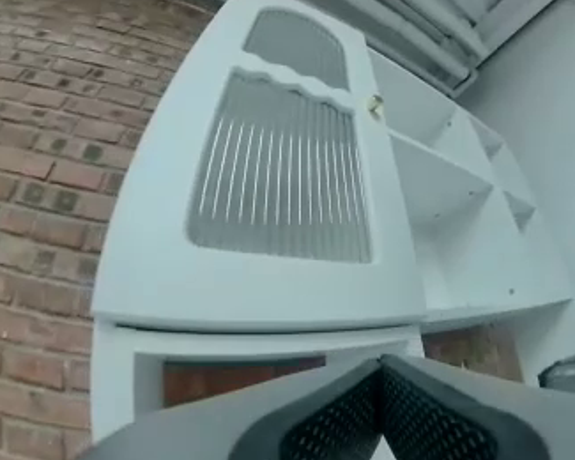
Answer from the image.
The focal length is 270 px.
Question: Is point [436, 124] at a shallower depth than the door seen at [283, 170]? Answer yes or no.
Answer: no

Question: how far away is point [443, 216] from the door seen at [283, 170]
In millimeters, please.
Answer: roughly 575 millimeters

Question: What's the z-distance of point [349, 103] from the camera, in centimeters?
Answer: roughly 38.0 centimeters

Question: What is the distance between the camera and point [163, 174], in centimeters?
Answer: roughly 23.9 centimeters

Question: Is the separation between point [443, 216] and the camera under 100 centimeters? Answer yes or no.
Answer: yes

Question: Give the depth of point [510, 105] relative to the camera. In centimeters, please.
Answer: roughly 97.4 centimeters

